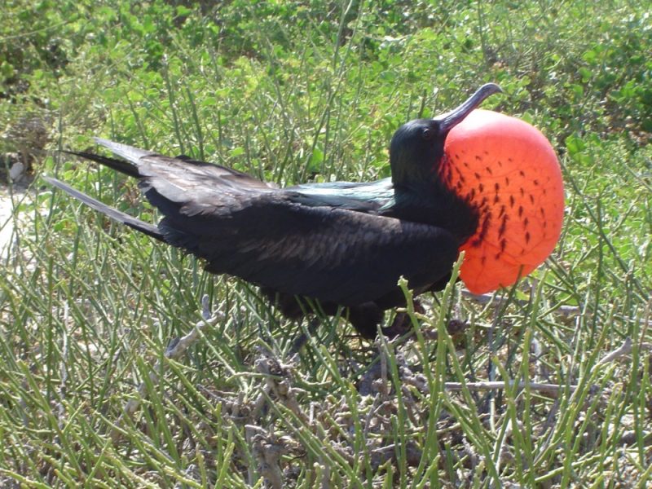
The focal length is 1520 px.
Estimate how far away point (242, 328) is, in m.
2.128
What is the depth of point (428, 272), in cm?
206.1
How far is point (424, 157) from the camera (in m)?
2.098
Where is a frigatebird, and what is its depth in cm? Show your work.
Position in the image: (364, 218)
Edge pixels: (55, 185), (560, 205)
Size in pixels = √((560 - 55)² + (205 - 185)²) = 505 px
Physical size ≈ 70.0 cm
Distance = focal length × physical size / size in pixels = 1520 × 70.0 / 505 = 210.7 cm
